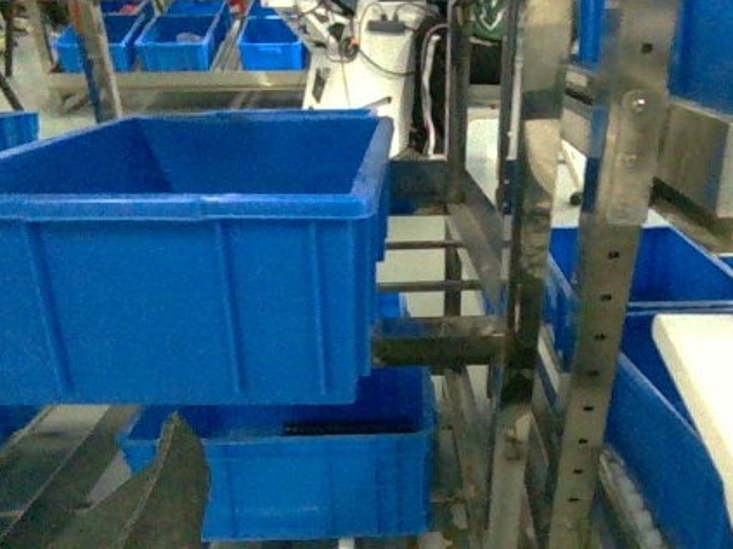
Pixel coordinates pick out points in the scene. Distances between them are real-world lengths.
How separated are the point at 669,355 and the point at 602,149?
0.20m

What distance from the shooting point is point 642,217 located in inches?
26.08

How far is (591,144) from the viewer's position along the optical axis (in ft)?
2.17

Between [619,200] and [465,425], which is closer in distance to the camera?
[619,200]

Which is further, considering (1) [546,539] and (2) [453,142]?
(2) [453,142]

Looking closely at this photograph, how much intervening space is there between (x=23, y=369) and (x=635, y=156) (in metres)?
0.55

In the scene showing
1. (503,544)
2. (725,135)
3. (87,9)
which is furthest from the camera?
(87,9)

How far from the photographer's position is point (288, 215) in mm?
493

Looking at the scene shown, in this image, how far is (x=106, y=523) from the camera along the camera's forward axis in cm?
8.5

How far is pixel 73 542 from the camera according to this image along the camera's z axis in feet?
0.27

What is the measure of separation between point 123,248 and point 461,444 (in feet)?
2.83

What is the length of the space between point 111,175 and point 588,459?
67.6cm

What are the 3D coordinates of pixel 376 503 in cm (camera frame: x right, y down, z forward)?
(1.6, 32.2, 97.5)

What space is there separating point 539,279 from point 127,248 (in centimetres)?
37.8

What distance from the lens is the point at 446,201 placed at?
137.5 cm

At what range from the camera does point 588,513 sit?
866 millimetres

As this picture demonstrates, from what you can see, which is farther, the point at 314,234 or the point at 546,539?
the point at 546,539

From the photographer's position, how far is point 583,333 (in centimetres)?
73.5

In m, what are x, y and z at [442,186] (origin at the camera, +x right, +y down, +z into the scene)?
(0.153, -0.173, 1.376)

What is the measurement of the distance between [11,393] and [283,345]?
217 millimetres

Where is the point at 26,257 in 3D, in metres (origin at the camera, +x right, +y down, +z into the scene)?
(-0.237, -0.012, 0.521)

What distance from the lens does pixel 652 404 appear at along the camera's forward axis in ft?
2.79

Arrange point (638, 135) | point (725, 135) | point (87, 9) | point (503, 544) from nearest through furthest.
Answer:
point (725, 135) < point (638, 135) < point (503, 544) < point (87, 9)
